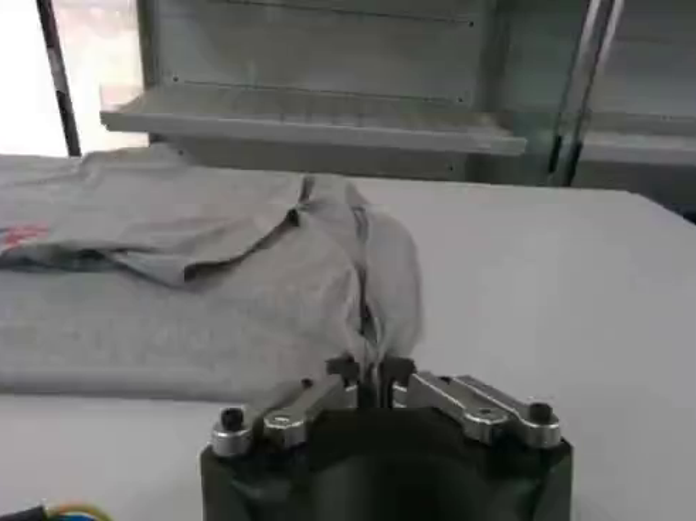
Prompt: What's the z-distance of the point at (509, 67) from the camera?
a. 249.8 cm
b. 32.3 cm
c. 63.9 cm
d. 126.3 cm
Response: d

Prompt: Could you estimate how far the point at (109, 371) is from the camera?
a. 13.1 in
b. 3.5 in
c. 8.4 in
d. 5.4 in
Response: c

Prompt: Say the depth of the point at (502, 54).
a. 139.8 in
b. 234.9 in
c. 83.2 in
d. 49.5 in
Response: d

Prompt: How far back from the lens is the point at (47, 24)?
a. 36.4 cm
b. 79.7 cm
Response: b

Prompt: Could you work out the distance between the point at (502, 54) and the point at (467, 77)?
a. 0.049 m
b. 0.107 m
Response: b

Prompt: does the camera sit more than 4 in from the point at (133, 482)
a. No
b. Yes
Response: b

